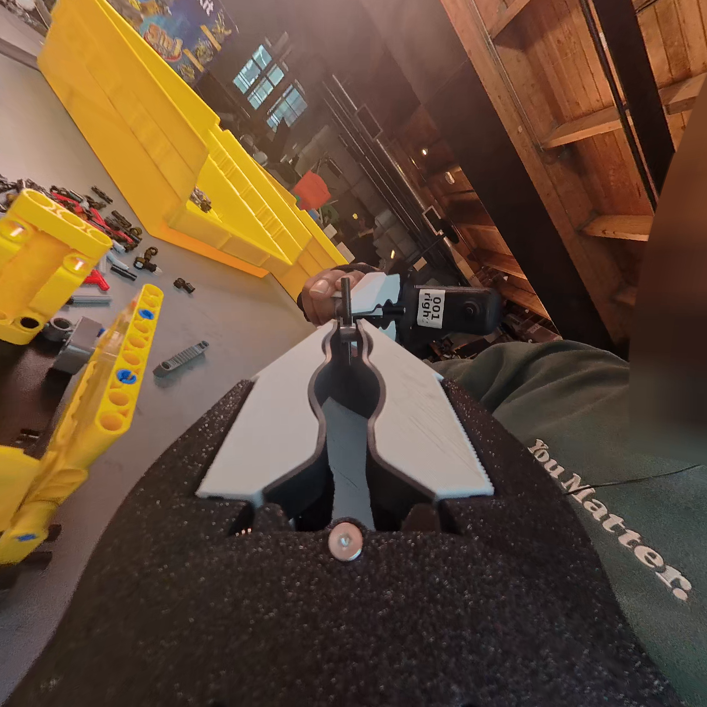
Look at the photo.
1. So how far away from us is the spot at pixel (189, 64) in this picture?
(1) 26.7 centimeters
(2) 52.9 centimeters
(2)
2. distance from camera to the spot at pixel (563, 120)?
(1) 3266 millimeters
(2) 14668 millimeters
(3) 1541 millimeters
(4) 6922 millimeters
(1)
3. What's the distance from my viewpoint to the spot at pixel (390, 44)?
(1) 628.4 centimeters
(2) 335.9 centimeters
(2)
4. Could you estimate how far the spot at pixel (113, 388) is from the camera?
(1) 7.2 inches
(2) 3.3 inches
(2)
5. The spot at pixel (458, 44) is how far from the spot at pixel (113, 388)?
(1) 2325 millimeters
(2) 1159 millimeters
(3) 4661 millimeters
(3)
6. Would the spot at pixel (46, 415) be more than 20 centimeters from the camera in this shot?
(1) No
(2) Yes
(1)
